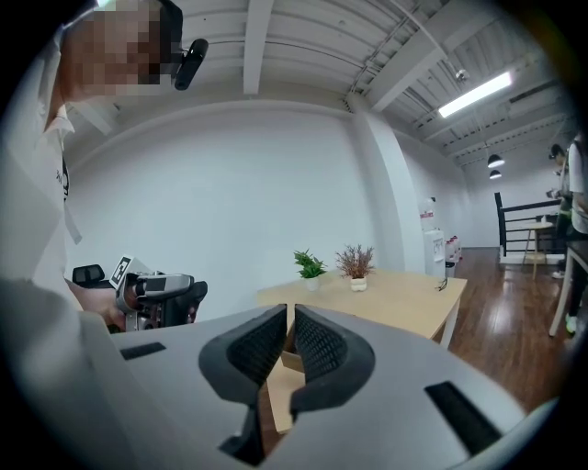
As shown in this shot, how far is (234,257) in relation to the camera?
1.075 m

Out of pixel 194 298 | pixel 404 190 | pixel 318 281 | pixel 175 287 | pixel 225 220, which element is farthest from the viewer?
pixel 404 190

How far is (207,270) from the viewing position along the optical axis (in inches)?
39.88

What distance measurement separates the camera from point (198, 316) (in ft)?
3.171

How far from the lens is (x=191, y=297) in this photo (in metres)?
0.178

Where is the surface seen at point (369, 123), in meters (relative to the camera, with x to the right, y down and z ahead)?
(0.963, -1.395, 1.276)

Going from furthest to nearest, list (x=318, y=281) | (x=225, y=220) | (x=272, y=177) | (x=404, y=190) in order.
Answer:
(x=404, y=190) → (x=272, y=177) → (x=225, y=220) → (x=318, y=281)

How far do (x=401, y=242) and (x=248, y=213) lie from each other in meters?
1.580

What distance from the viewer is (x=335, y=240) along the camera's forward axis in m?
1.315

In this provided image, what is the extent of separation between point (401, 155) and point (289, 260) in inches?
76.67

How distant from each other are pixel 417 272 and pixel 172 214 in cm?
264.7

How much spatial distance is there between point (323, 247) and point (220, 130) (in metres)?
1.534

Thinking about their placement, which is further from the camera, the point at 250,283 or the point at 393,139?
the point at 393,139

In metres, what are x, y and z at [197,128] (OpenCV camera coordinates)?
(-0.927, -1.078, 1.010)

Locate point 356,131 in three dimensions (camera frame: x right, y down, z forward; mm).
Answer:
(865, -1389, 1460)

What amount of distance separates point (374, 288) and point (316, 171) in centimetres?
115.8

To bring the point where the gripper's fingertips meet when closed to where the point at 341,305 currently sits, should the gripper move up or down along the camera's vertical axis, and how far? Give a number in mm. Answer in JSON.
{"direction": "down", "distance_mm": 298}

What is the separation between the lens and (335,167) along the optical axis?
1.373 meters

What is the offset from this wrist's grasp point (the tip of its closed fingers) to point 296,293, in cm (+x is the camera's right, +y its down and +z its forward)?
(4.3, 34.0, 81.8)

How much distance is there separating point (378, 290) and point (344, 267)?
0.239m

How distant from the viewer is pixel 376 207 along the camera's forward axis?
1.499m

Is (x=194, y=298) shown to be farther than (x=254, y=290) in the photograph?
No

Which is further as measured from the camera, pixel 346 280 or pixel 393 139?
pixel 393 139

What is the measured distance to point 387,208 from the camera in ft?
4.509

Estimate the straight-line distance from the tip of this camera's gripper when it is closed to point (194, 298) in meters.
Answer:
0.169

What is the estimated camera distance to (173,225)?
3.125ft

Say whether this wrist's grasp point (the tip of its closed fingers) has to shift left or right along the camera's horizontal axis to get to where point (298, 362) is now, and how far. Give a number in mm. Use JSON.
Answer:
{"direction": "right", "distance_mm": 26}
